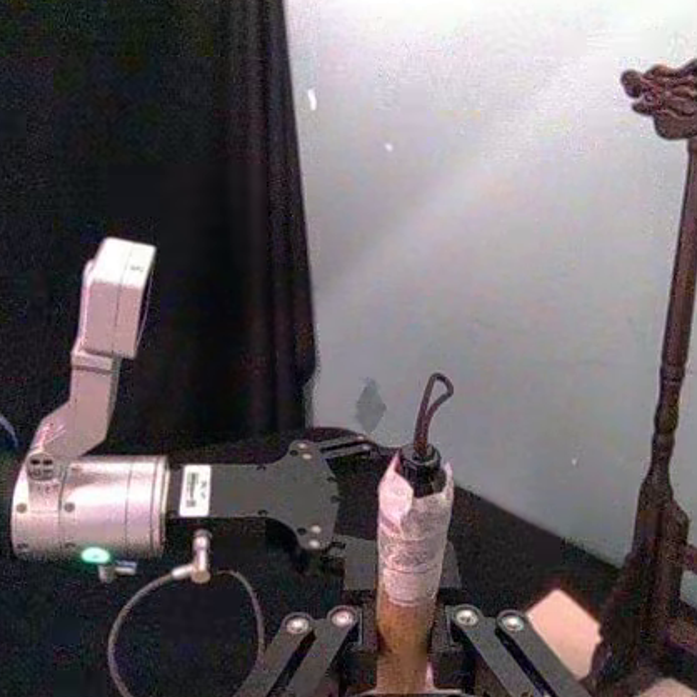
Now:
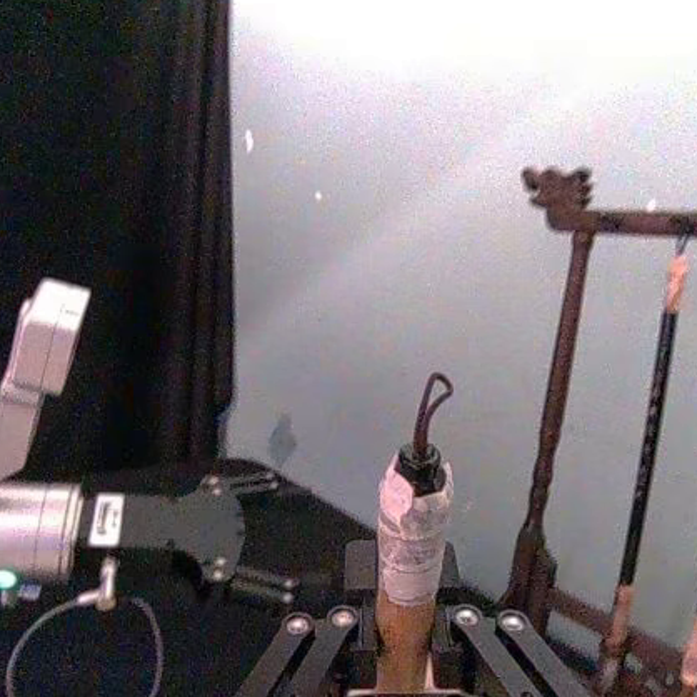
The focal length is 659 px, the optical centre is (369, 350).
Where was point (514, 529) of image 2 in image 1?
[635, 481]
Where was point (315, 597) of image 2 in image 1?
hidden
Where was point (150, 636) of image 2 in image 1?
[250, 607]
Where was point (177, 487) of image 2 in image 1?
[265, 455]
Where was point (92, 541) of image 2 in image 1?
[182, 513]
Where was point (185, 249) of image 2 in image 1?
[257, 215]
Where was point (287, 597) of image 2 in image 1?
hidden
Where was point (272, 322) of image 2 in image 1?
[351, 282]
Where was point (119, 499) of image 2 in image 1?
[206, 469]
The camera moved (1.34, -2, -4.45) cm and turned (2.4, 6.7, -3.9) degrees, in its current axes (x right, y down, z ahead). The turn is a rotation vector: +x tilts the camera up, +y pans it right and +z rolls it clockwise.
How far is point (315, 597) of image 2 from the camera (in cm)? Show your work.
Same point in image 1: hidden, so can't triangulate
Depth by eye: about 39.6 cm
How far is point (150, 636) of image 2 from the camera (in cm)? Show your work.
Same point in image 1: (250, 607)
Lens distortion: small
Corrected for the turn = (250, 607) rotated by (-2.4, -6.7, 3.9) degrees = (146, 636)
Shift in x = 146 - 150 = -4 px, too small to triangulate
Depth by eye: about 51.4 cm
